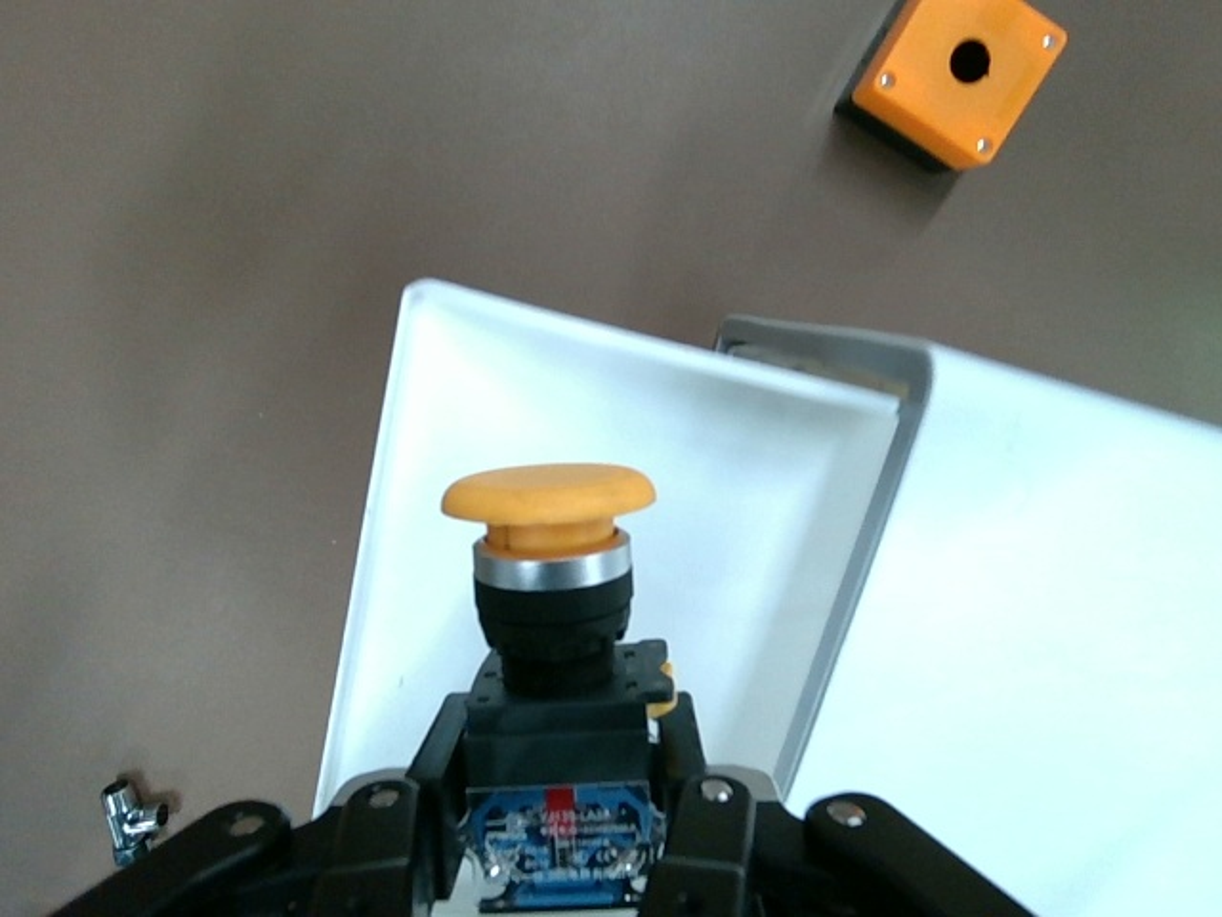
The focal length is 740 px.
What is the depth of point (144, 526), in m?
0.493
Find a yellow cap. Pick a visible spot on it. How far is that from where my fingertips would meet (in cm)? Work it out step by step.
Where the fingertips would meet: at (566, 730), depth ~ 16.4 cm
Yellow cap: at (541, 511), depth ~ 13.1 cm
Forward = object depth - fingertip depth = 13.1 - 16.4 = -3.3 cm
Right of the fingertips ~ -0.2 cm
Down from the fingertips ~ -5.1 cm
Straight-line distance = sqrt(forward**2 + right**2 + down**2) = sqrt((-3.3)**2 + (-0.2)**2 + (-5.1)**2) = 6.1 cm
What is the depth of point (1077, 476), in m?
0.200
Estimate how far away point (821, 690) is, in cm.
21.2
